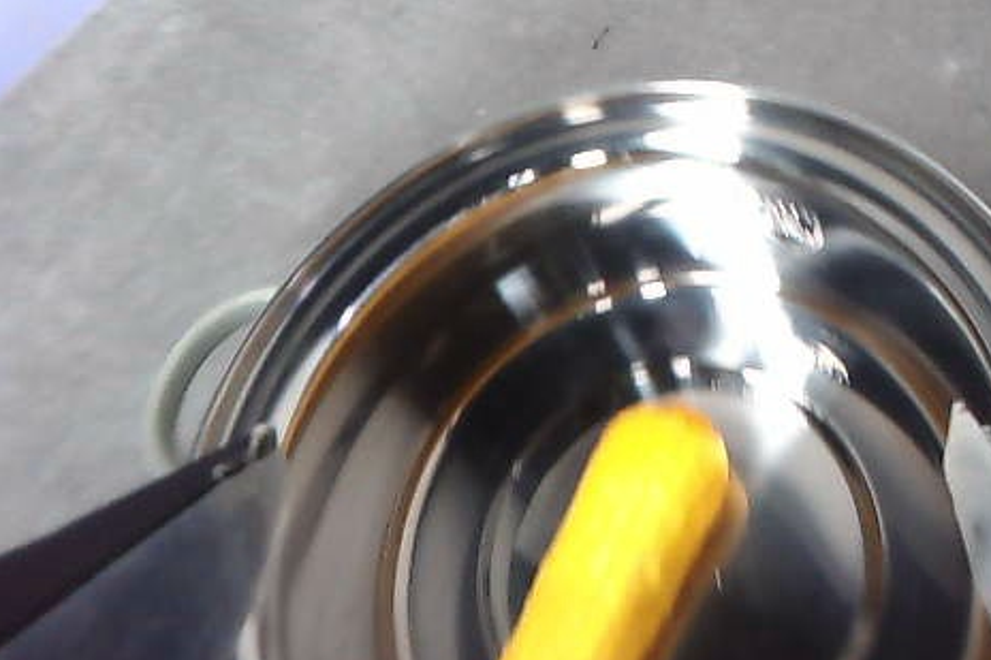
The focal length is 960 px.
Looking down the gripper's axis, the fingertips are behind the corn by 10.9 cm.
The TCP must translate sideways to align with the corn, by 0.4 cm to the left.
